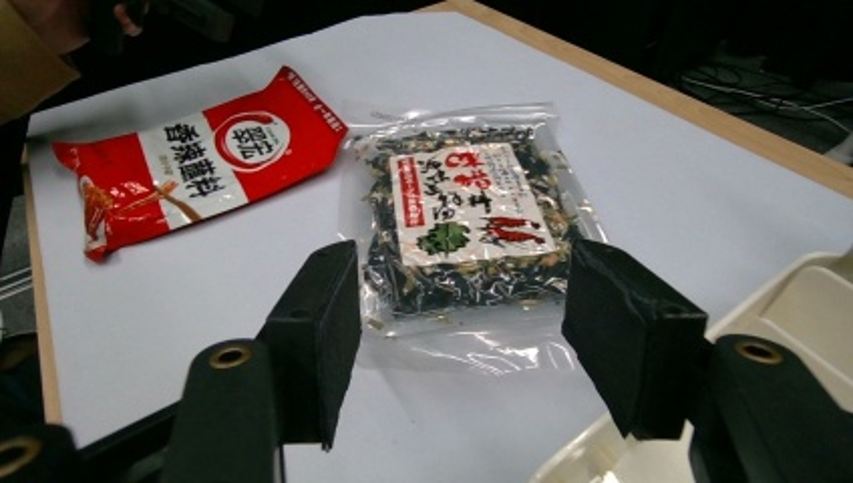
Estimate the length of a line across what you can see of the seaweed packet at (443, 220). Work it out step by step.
True span ≈ 16.1 cm
Opposite edges: (360, 233), (585, 200)
Span in the image = √((585 - 360)² + (233 - 200)²) = 227 px
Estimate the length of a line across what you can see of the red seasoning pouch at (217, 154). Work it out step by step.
True span ≈ 20.3 cm
Opposite edges: (82, 200), (334, 116)
Span in the image = √((334 - 82)² + (200 - 116)²) = 266 px
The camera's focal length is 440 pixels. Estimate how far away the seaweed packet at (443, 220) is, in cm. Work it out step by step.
Depth = focal length × true span / span in the image = 440 × 16.1 / 227 = 31.2 cm
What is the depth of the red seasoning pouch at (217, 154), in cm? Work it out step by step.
Depth = focal length × true span / span in the image = 440 × 20.3 / 266 = 33.6 cm
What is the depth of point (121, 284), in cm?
29.4
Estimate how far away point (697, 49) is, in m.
1.676
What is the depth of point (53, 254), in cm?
31.6
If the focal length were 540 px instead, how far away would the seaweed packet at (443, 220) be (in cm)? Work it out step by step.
Depth = focal length × true span / span in the image = 540 × 16.1 / 227 = 38.3 cm
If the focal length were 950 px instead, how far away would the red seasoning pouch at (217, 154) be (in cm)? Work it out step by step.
Depth = focal length × true span / span in the image = 950 × 20.3 / 266 = 72.5 cm
